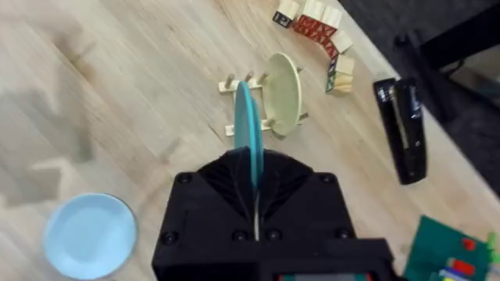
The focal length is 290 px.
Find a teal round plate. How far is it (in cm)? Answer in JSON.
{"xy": [91, 229], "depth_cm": 39.1}
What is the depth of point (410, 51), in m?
1.54
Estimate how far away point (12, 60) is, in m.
0.40
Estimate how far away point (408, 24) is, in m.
1.58
